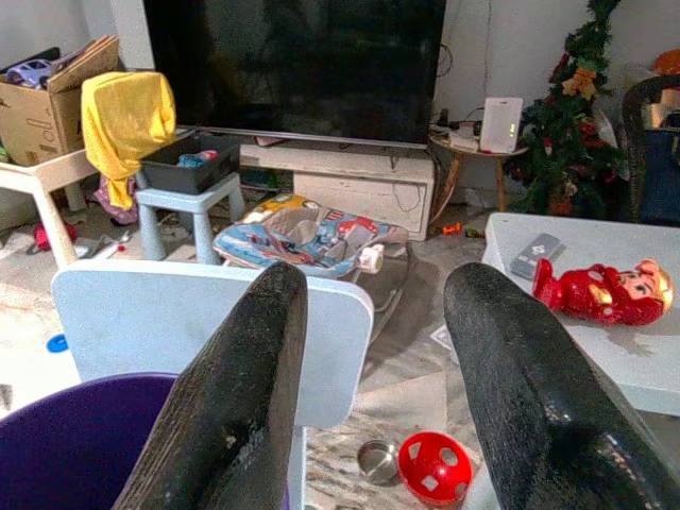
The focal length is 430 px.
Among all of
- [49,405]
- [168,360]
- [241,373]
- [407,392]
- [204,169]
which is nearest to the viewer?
[241,373]

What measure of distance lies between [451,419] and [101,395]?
884 mm

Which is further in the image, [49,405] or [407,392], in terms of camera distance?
[407,392]

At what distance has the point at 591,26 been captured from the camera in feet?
5.036

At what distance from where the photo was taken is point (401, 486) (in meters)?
0.921

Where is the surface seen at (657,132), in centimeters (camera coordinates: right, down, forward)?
(92.3, -34.2, 122.0)

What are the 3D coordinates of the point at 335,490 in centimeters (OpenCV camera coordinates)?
(0.0, 51.0, 91.6)

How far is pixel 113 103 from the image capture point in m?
1.381

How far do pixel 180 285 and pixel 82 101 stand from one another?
3.786 ft

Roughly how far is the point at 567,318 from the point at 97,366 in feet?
2.217

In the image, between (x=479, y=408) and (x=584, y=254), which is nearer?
(x=479, y=408)

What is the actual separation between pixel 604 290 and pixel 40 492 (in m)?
0.720

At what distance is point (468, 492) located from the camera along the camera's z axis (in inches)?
33.56

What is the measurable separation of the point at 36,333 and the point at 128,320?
1.062 metres

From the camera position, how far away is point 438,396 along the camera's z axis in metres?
1.121

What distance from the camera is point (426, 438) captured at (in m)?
0.949

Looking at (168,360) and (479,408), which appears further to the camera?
(168,360)

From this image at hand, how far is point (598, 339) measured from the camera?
2.096ft

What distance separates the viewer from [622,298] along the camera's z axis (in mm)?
624

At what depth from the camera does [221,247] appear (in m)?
1.058

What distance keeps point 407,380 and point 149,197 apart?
1.049 meters

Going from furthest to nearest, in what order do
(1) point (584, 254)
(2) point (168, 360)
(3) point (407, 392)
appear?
(3) point (407, 392) > (1) point (584, 254) > (2) point (168, 360)

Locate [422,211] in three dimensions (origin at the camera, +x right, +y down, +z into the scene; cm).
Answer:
(34.6, -15.8, 171.8)
